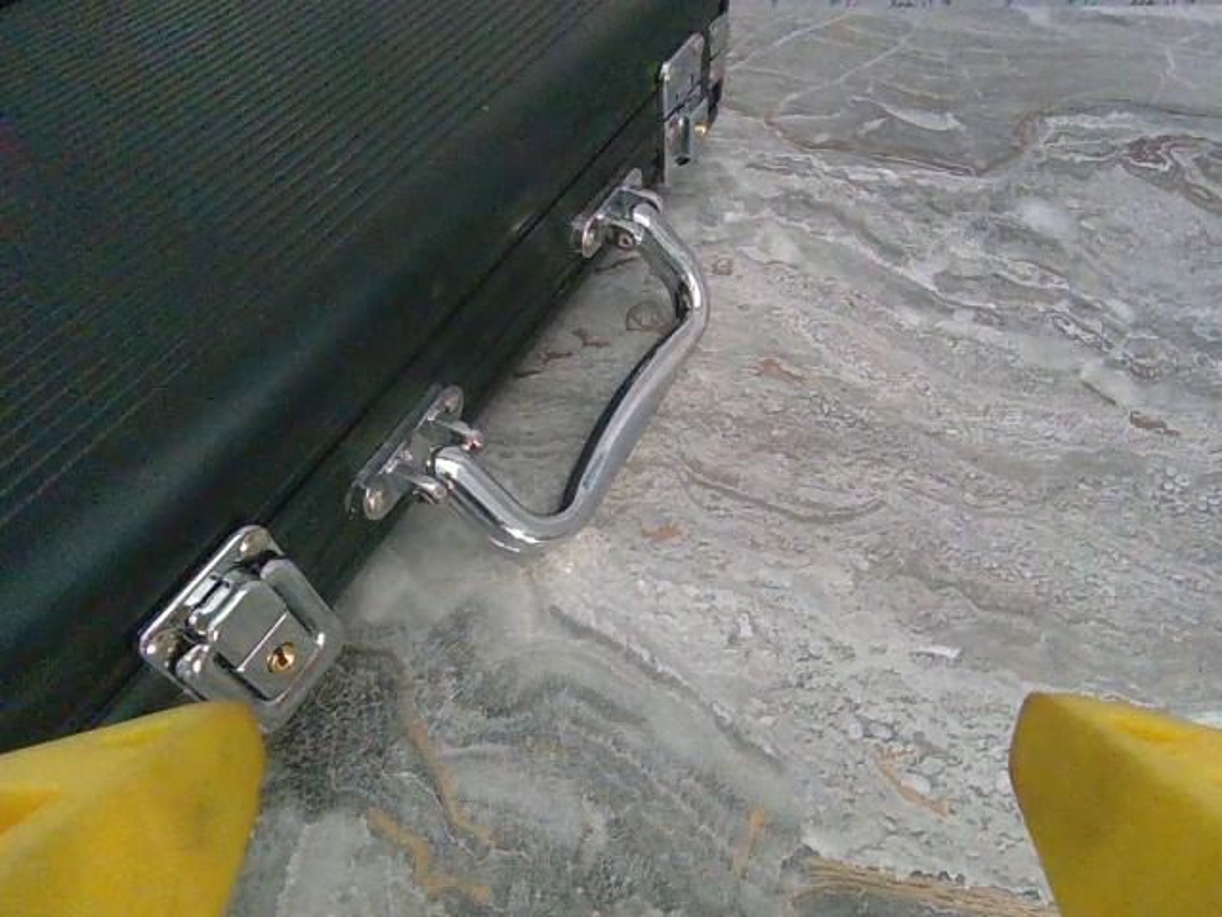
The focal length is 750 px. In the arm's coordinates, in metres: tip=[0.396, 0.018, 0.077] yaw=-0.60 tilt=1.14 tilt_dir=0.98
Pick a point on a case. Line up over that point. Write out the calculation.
Case: pixel (231, 251)
Where the gripper would land: (638, 855)
Offset right in the picture ≈ -0.081 m
Offset up in the picture ≈ 0.095 m
Picture right, in the arm's axes = (cos(yaw), sin(yaw)) = (cos(-0.60), sin(-0.60)) = (0.825, -0.565)
Picture up, in the arm's axes = (-sin(yaw), cos(yaw)) = (0.565, 0.825)
Move = offset right * picture right + offset up * picture up = -0.081 * (0.825, -0.565) + 0.095 * (0.565, 0.825) = (-0.013, 0.124) m
Target = tip + move = (0.396, 0.018) + (-0.013, 0.124) = (0.383, 0.142) m
Length of the move = sqrt((-0.013)^2 + 0.124^2) = 0.125 m
Lined up before the move (within 0.02 m)? 0.125 >= 0.02, so no
